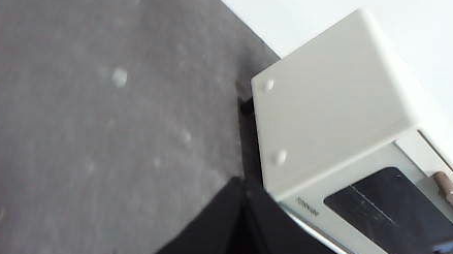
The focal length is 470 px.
1. Does aligning the hand with the handle involve moving right? Answer in JSON.
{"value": true}
2. Tell me whether the jaws would still fall short of the handle once pushed 12 centimetres along their axis. Answer in JSON.
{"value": true}
